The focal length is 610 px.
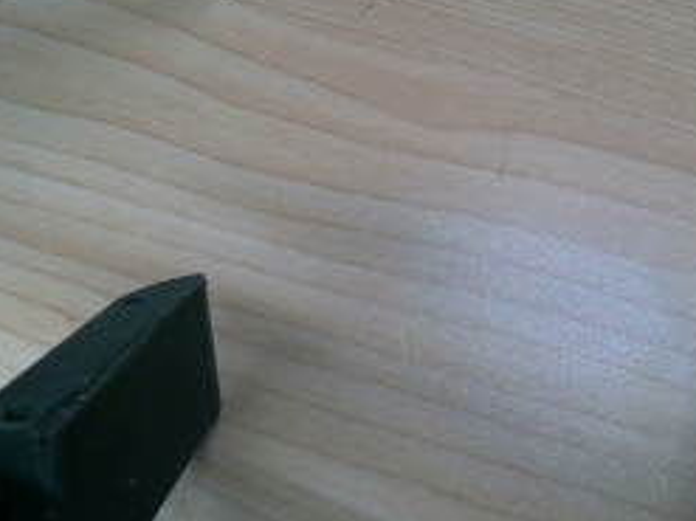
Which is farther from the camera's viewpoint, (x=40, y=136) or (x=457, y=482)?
(x=40, y=136)

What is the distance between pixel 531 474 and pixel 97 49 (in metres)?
0.136

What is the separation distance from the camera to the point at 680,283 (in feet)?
0.359

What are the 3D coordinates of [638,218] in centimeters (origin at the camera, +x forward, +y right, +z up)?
(11.6, 5.8, 0.8)

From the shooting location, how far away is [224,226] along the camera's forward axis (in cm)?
12.8

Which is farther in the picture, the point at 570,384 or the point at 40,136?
the point at 40,136

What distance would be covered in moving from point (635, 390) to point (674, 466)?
1.4cm

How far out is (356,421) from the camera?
0.108m

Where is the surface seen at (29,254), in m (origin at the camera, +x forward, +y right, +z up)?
(0.129, -0.061, 0.001)

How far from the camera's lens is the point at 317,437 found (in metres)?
0.108

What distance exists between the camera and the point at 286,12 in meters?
0.153

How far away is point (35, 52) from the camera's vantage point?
0.156 meters

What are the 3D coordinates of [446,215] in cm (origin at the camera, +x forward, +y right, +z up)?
(12.3, 2.0, 0.9)

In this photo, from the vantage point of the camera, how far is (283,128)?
138 millimetres

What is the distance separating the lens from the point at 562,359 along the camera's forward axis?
107 mm

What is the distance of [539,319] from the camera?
111mm

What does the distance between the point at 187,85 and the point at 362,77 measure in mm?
40

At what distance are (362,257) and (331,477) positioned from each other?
4.1cm

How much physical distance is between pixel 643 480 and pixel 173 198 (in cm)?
10.4

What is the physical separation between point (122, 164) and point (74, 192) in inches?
0.43

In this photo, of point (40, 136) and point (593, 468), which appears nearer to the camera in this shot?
point (593, 468)
